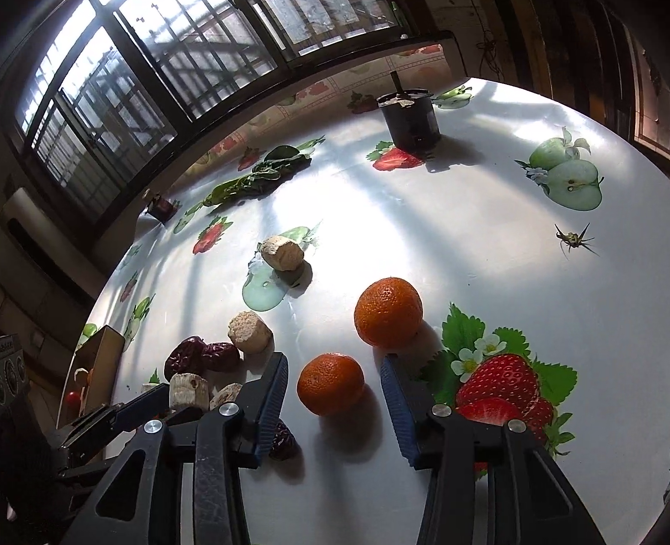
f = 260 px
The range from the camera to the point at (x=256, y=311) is 0.194 meters.
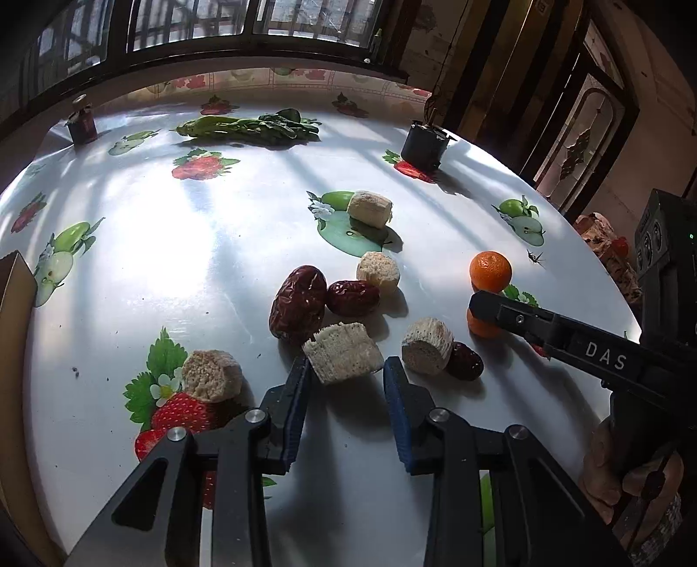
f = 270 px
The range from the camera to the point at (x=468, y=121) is 1.001 meters.
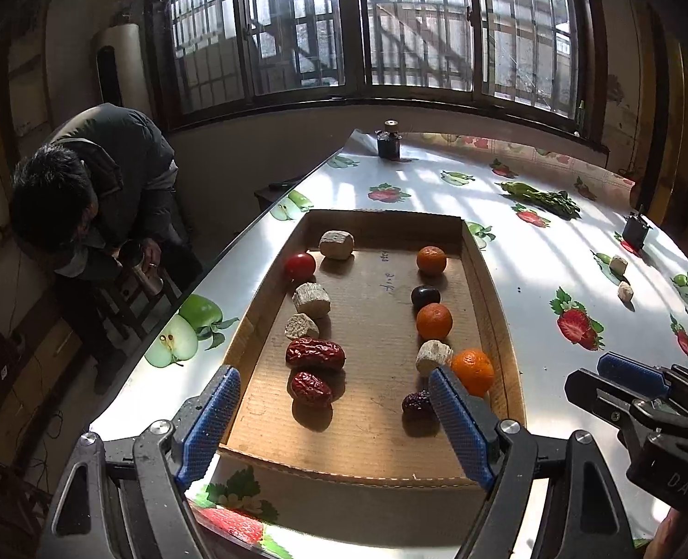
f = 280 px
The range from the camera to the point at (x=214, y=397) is 0.085 meters.
